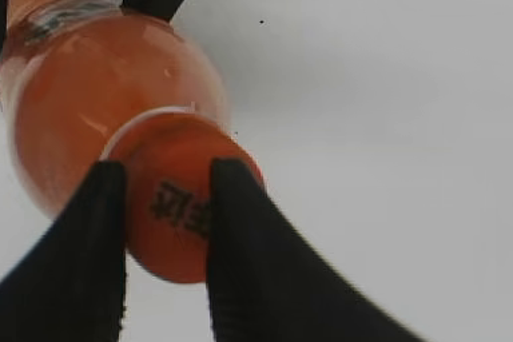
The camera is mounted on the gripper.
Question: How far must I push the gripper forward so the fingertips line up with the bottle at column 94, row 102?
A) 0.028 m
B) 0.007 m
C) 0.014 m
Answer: A

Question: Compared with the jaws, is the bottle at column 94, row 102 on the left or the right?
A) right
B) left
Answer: B

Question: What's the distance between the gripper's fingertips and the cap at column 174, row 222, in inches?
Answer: 0.3 in.

